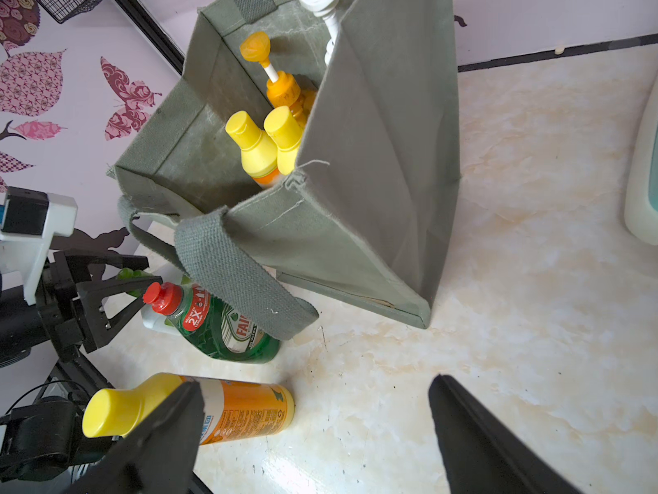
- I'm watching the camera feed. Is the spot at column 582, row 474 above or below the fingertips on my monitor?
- Below.
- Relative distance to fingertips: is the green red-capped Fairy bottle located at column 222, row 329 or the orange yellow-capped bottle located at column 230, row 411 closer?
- The orange yellow-capped bottle.
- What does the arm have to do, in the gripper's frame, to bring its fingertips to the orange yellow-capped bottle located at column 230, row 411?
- Left 85 mm, down 172 mm, forward 107 mm.
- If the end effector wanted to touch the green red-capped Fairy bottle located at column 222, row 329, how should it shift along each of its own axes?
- Left 117 mm, down 153 mm, forward 189 mm.
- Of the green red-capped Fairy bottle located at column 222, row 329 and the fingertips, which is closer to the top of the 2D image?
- The green red-capped Fairy bottle located at column 222, row 329.
